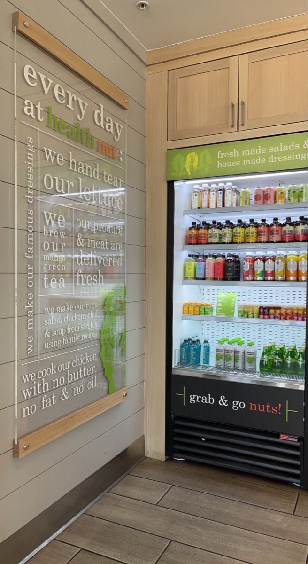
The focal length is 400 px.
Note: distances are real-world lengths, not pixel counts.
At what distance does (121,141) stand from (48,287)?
49.8 inches

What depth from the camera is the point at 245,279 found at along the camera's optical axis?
296 cm

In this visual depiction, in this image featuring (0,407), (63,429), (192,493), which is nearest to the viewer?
(0,407)

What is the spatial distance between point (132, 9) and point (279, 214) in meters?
1.67

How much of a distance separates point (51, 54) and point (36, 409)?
6.03 feet

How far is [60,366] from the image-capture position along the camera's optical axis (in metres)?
2.23

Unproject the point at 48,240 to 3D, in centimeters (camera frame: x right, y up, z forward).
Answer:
(-56, 22, 212)

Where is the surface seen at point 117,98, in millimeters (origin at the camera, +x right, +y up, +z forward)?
(-245, 1231, 2707)

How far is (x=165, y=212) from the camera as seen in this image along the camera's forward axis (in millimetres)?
3059

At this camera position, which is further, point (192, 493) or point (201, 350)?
point (201, 350)

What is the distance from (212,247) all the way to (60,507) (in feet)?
6.39

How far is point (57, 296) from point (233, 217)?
5.27 ft

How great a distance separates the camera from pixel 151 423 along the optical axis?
317 centimetres

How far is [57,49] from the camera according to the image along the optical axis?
2.13 m

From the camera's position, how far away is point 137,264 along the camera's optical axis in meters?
3.07

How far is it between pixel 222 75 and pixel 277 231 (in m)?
1.17

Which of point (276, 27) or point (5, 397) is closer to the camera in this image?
point (5, 397)

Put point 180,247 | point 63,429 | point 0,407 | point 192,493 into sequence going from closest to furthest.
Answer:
1. point 0,407
2. point 63,429
3. point 192,493
4. point 180,247

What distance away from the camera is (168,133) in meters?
3.04

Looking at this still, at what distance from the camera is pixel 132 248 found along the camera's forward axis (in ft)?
9.80

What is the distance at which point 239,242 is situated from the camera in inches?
116

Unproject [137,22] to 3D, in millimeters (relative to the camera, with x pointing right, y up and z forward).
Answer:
(-109, 1740, 2697)
